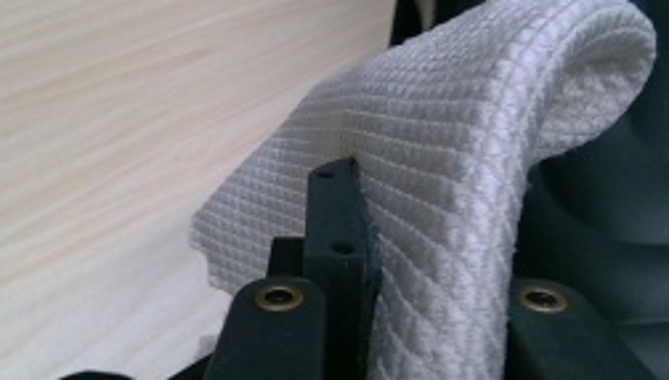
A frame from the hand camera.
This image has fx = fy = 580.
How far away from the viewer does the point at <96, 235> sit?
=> 277 millimeters.
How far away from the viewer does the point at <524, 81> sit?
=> 83 millimeters.
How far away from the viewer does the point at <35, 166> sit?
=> 294 millimeters.
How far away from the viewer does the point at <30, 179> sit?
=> 290 millimeters.
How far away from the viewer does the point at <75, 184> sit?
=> 290 millimeters.
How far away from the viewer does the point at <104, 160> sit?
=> 298 millimeters.
